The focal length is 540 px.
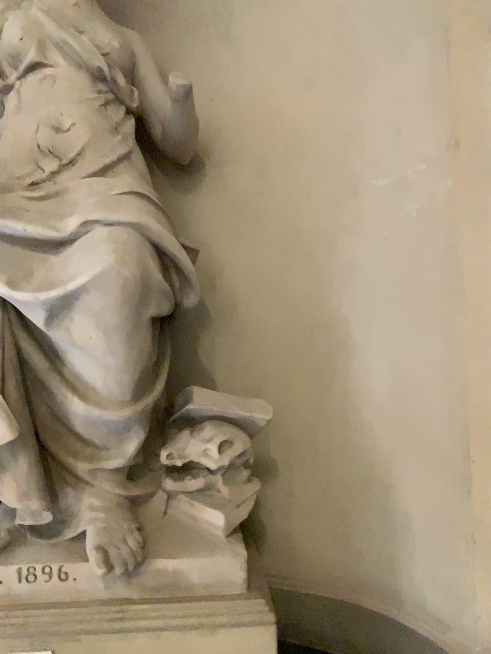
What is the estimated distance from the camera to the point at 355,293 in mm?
2576

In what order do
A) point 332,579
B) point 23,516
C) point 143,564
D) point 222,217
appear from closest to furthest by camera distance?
point 23,516 → point 143,564 → point 332,579 → point 222,217

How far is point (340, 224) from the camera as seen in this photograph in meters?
2.66

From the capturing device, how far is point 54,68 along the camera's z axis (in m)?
2.37

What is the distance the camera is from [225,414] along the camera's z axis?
2203mm

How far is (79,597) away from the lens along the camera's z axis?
1.88m

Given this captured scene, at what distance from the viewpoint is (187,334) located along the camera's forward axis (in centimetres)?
295

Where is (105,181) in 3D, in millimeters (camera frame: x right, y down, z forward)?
(-558, -567, 2145)

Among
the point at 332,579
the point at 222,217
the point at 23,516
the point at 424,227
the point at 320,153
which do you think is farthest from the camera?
the point at 222,217

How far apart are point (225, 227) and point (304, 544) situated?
167cm

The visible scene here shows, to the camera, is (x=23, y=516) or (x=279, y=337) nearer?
(x=23, y=516)

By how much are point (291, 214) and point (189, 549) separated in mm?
1676

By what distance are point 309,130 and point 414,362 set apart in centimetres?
133

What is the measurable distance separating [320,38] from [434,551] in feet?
8.13

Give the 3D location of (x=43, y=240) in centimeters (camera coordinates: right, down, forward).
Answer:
(-68, -29, 183)

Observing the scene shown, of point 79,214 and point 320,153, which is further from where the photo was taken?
point 320,153

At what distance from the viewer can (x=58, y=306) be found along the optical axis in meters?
1.70

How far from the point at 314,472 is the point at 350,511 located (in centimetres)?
24

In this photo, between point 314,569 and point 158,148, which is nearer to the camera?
point 314,569

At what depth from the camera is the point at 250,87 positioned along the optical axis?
297 centimetres

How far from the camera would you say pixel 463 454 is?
2023 millimetres

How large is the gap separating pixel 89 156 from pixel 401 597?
2273mm

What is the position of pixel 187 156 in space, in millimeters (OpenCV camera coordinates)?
(-299, -848, 2723)
